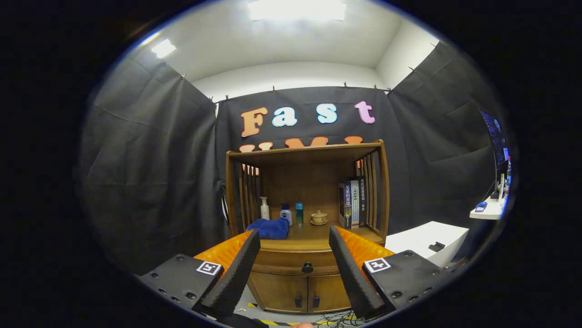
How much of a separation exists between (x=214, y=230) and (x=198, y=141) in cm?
95.4

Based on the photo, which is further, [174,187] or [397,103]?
[397,103]

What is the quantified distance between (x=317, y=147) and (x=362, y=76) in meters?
2.965

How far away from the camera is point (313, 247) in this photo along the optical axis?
1.579 ft

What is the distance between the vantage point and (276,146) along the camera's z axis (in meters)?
1.368

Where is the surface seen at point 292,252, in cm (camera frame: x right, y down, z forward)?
(-0.9, 37.3, 45.0)

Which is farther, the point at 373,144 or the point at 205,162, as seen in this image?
the point at 205,162

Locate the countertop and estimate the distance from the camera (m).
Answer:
(313, 236), 0.601 m

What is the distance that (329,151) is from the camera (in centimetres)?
54.0

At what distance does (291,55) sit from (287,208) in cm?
320.7

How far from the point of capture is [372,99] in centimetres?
146.5

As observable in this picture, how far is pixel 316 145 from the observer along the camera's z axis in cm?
133.6

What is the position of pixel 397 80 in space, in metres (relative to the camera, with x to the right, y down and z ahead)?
(1.902, -1.800, 1.728)

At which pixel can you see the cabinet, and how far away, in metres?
(308,218), 0.814 metres

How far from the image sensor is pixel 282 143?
4.499 ft

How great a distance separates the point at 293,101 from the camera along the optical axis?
1501mm

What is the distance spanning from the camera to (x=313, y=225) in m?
0.760

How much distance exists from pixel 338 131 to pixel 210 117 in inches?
54.25

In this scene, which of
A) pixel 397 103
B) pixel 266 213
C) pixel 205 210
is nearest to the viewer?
pixel 266 213
